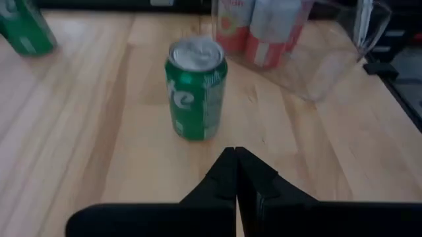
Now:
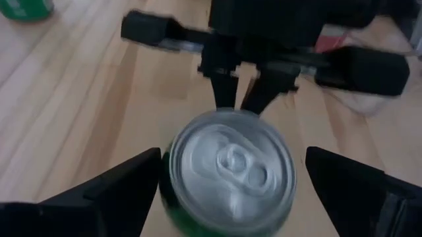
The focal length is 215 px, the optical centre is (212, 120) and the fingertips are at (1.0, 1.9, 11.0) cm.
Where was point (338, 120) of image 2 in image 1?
[292, 108]
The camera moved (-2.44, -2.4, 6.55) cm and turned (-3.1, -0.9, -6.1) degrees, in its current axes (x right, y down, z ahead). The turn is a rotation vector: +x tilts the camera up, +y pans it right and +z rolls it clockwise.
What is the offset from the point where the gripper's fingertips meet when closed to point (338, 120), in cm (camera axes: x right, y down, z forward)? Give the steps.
In image 1: (292, 108)
Lens distortion: small
Corrected for the turn = (292, 108) rotated by (3.1, 0.9, 6.1) degrees = (298, 105)
Parallax in x = 298 - 338 = -40 px
Pixels from centre = 298 - 212 = 86 px
Depth = (focal length · move right - pixels from centre · move ahead) / parallax = (215 · (-2.44) - 86 · 6.55) / (-40) = (-524.6 - 563.3) / (-40) = -1087.9 / (-40) = 27.2 cm
Right of the camera ≈ 16.2 cm
Down from the camera ≈ 0.0 cm
From the fingertips = (right, down, depth) - fingertips = (16.2, 0.0, 27.2) - (1.0, 1.9, 11.0) = (15.2, -1.9, 16.2) cm
Between the fingers? no
